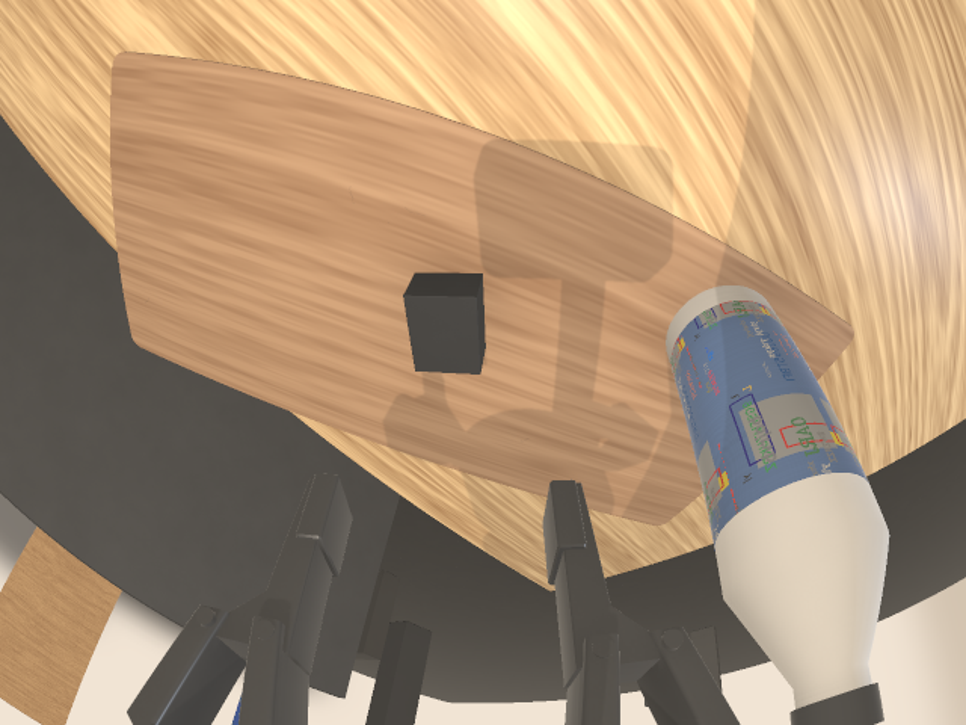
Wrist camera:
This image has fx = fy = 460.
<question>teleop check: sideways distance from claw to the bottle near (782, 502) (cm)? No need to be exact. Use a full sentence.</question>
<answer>The arm's lateral step to align the jaws with the bottle near (782, 502) is 10 cm right.</answer>
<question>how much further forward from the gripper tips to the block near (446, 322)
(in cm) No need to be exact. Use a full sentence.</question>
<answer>Looking down the gripper's axis, the fingertips are behind the block near (446, 322) by 11 cm.</answer>
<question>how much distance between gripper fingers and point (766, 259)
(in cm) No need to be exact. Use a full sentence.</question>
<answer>Point (766, 259) is located 19 cm from the end effector's fingertips.</answer>
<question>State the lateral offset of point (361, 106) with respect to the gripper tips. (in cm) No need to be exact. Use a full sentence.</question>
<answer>The off-center distance of point (361, 106) from the gripper centerline is 4 cm left.</answer>
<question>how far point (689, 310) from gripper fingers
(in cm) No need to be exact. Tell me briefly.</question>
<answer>Straight-line range from the fingertips to point (689, 310): 16 cm.</answer>
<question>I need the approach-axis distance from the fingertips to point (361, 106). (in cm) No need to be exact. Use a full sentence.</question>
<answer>Along the gripper's pointing direction, point (361, 106) lies ahead of the fingertips by 13 cm.</answer>
